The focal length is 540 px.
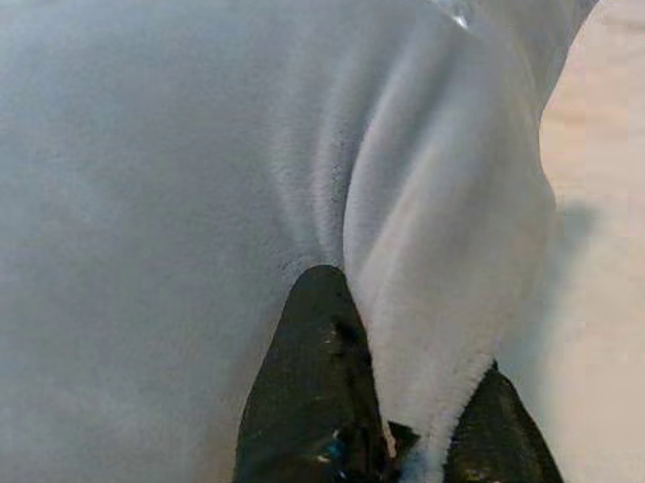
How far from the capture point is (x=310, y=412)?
6.1 centimetres

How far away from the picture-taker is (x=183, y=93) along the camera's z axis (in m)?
0.11

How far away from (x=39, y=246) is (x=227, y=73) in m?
0.05

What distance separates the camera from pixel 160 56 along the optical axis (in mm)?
111

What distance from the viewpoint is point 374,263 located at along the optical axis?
0.09 meters

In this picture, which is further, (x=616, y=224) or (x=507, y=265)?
(x=616, y=224)

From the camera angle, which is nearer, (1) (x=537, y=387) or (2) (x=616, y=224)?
(1) (x=537, y=387)

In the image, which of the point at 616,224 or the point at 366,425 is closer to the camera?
the point at 366,425

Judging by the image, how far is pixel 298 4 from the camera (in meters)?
0.12

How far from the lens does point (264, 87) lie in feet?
0.36

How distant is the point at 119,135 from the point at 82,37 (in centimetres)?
2.8

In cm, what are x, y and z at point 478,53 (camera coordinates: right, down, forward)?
(3.5, -4.2, 12.1)

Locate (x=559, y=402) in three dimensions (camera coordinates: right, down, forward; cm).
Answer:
(11.9, 8.1, 26.6)

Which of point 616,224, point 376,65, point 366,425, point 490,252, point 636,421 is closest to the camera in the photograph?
point 366,425

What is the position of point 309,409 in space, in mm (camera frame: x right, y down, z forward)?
(-1, 19, 61)

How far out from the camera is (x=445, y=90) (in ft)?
0.36

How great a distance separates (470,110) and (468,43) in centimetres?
2.5

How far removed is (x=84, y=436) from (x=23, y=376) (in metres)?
0.01

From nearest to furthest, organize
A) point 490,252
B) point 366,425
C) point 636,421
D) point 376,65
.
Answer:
point 366,425 < point 490,252 < point 376,65 < point 636,421

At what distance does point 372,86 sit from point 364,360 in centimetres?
6.2

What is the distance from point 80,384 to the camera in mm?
81

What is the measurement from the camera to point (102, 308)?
8.8 centimetres

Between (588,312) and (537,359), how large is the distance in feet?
0.15
